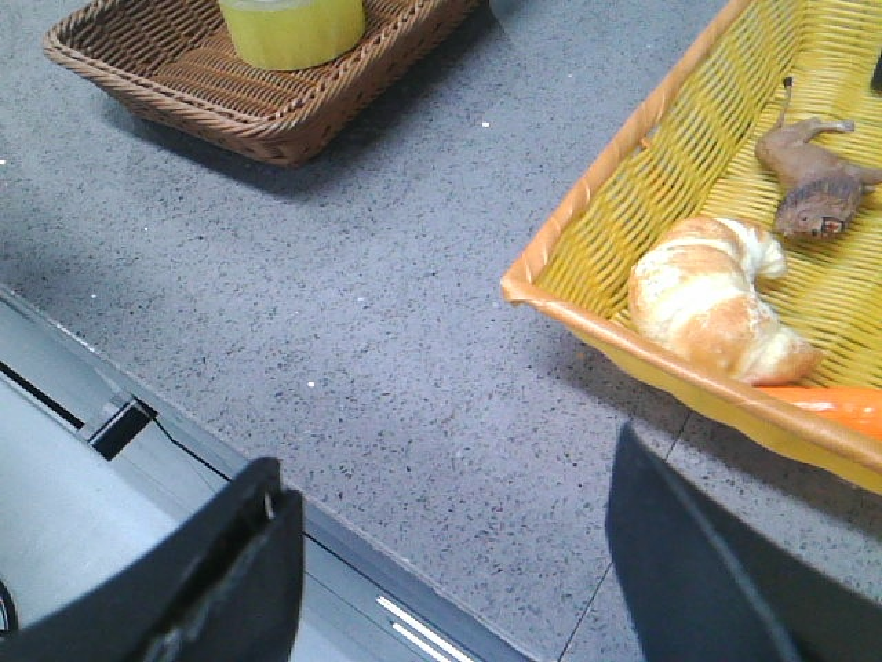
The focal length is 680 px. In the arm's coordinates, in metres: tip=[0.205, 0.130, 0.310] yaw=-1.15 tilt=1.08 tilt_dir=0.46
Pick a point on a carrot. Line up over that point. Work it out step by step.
Carrot: pixel (849, 406)
Going straight down, the gripper lands: below the picture
Gap right in the picture ≈ 0.158 m
Gap up in the picture ≈ 0.109 m
Picture right, in the arm's axes = (cos(yaw), sin(yaw)) = (cos(-1.15), sin(-1.15)) = (0.408, -0.913)
Picture up, in the arm's axes = (-sin(yaw), cos(yaw)) = (0.913, 0.408)
Move = gap right * picture right + gap up * picture up = 0.158 * (0.408, -0.913) + 0.109 * (0.913, 0.408) = (0.164, -0.100) m
Target = tip + move = (0.205, 0.130) + (0.164, -0.100) = (0.369, 0.030) m
Length of the move = sqrt(0.164^2 + (-0.100)^2) = 0.192 m
Lined up before the move (within 0.02 m)? 0.192 >= 0.02, so no
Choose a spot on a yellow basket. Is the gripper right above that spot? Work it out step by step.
Yellow basket: pixel (681, 159)
Going straight down, the gripper lands: below the picture
Gap right in the picture ≈ 0.129 m
Gap up in the picture ≈ 0.282 m
Picture right, in the arm's axes = (cos(yaw), sin(yaw)) = (cos(-1.15), sin(-1.15)) = (0.408, -0.913)
Picture up, in the arm's axes = (-sin(yaw), cos(yaw)) = (0.913, 0.408)
Move = gap right * picture right + gap up * picture up = 0.129 * (0.408, -0.913) + 0.282 * (0.913, 0.408) = (0.310, -0.003) m
Target = tip + move = (0.205, 0.130) + (0.310, -0.003) = (0.515, 0.127) m
Length of the move = sqrt(0.310^2 + (-0.003)^2) = 0.310 m
Lined up (within 0.02 m)? 0.310 >= 0.02, so no
